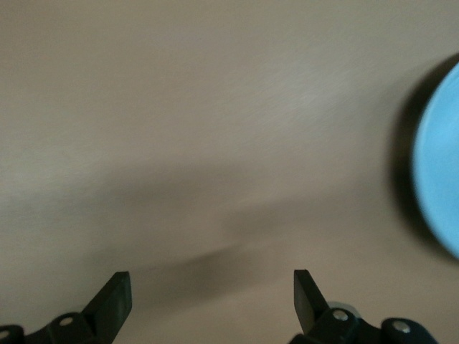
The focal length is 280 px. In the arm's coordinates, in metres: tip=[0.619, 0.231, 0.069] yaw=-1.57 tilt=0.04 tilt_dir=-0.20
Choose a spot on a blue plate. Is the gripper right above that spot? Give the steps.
Blue plate: pixel (435, 154)
Spot straight below the gripper: (216, 236)
Offset right in the picture ≈ 0.184 m
Offset up in the picture ≈ 0.067 m
Picture right, in the arm's axes = (cos(yaw), sin(yaw)) = (cos(-1.57), sin(-1.57)) = (0.001, -1.000)
Picture up, in the arm's axes = (-sin(yaw), cos(yaw)) = (1.000, 0.001)
Move = offset right × picture right + offset up × picture up = 0.184 × (0.001, -1.000) + 0.067 × (1.000, 0.001) = (0.067, -0.184) m
New position = tip + move = (0.619, 0.231) + (0.067, -0.184) = (0.686, 0.047) m
Length of the move = √(0.067² + (-0.184)²) = 0.196 m
Lined up (within 0.02 m)? 0.196 ≥ 0.02, so no
